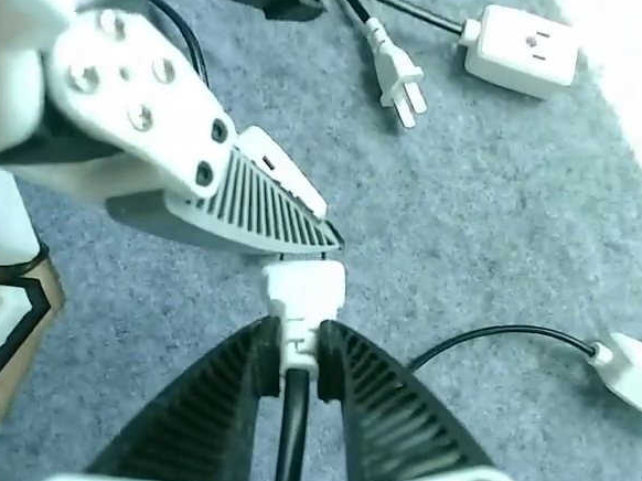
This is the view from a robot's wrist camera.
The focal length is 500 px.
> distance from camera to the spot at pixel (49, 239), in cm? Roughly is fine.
~21cm
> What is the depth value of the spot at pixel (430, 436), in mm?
~88mm
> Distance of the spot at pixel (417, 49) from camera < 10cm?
No
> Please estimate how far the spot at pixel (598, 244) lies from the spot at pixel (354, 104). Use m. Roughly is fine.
~0.14m
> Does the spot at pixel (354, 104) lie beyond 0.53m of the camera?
No
